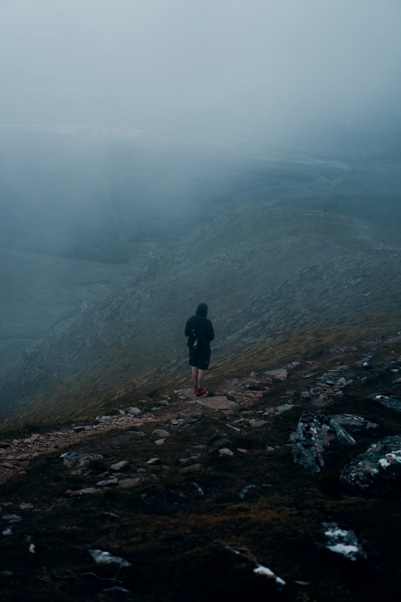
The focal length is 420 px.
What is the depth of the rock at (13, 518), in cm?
782.0
